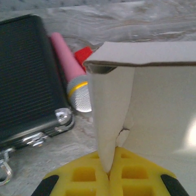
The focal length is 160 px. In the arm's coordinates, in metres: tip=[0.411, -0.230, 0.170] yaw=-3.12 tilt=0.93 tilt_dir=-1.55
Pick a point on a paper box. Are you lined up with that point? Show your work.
Paper box: pixel (178, 122)
Where the gripper would land if lowered vertically: (108, 172)
Gap right in the picture ≈ 0.065 m
Gap up in the picture ≈ 0.037 m
Picture right, in the arm's axes = (cos(yaw), sin(yaw)) = (cos(-3.12), sin(-3.12)) = (-1.000, -0.022)
Picture up, in the arm's axes = (-sin(yaw), cos(yaw)) = (0.022, -1.000)
Move = gap right × picture right + gap up × picture up = 0.065 × (-1.000, -0.022) + 0.037 × (0.022, -1.000) = (-0.064, -0.038) m
Target = tip + move = (0.411, -0.230) + (-0.064, -0.038) = (0.347, -0.268) m
Length of the move = √((-0.064)² + (-0.038)²) = 0.074 m
Lined up (within 0.02 m)? 0.074 ≥ 0.02, so no
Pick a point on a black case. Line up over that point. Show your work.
Black case: pixel (10, 77)
Where the gripper would land if lowered vertically: (108, 172)
Gap right in the picture ≈ -0.133 m
Gap up in the picture ≈ 0.111 m
Picture right, in the arm's axes = (cos(yaw), sin(yaw)) = (cos(-3.12), sin(-3.12)) = (-1.000, -0.022)
Picture up, in the arm's axes = (-sin(yaw), cos(yaw)) = (0.022, -1.000)
Move = gap right × picture right + gap up × picture up = -0.133 × (-1.000, -0.022) + 0.111 × (0.022, -1.000) = (0.135, -0.108) m
Target = tip + move = (0.411, -0.230) + (0.135, -0.108) = (0.546, -0.338) m
Length of the move = √(0.135² + (-0.108)²) = 0.173 m
Lined up before moving (within 0.02 m)? 0.173 ≥ 0.02, so no
